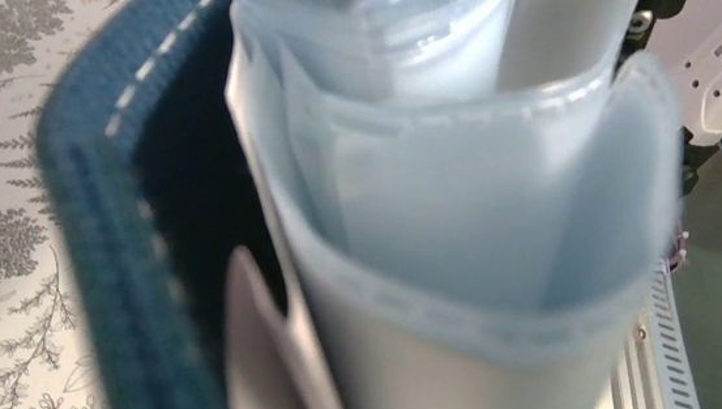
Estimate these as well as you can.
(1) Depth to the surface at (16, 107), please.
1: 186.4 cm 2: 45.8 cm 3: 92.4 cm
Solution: 2
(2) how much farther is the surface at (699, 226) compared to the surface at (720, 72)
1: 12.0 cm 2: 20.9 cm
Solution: 2
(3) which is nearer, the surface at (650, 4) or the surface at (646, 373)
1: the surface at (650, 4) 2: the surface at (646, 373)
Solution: 1
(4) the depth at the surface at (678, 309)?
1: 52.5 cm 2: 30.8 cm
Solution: 1
